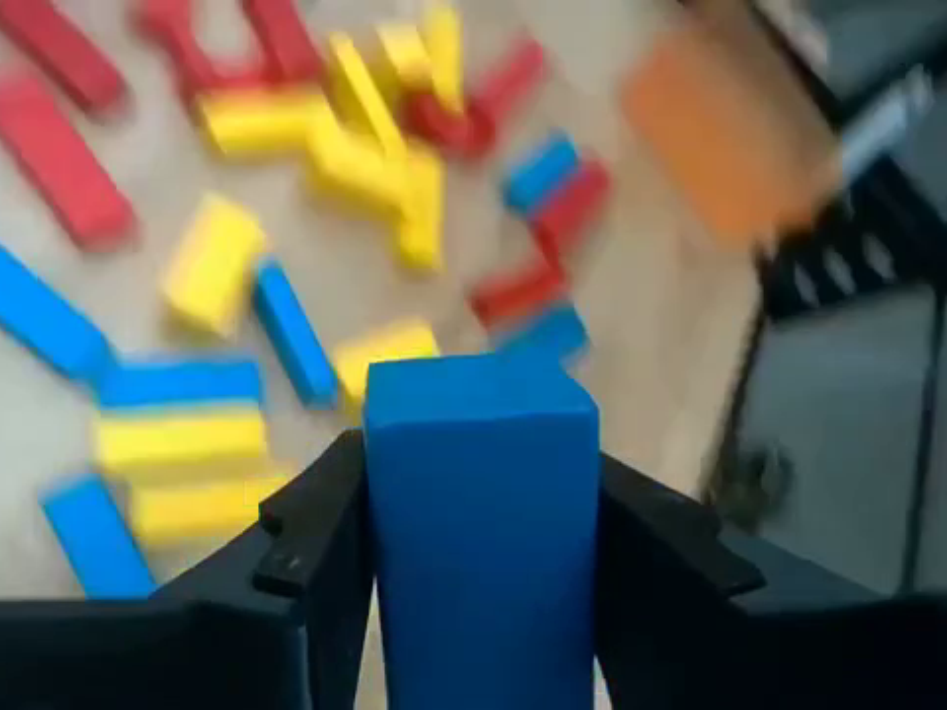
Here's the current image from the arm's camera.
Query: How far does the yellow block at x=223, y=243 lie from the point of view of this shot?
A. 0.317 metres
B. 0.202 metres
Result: A.
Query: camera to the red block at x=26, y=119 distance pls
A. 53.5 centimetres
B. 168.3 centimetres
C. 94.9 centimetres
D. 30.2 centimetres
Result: D.
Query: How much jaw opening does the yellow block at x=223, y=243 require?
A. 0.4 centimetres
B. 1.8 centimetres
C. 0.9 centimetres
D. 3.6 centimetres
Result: D.
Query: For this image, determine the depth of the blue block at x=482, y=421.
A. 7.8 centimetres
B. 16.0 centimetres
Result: A.
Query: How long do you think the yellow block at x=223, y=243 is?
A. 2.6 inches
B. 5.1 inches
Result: A.
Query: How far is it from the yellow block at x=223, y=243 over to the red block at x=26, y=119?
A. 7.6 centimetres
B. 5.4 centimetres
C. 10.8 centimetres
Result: C.
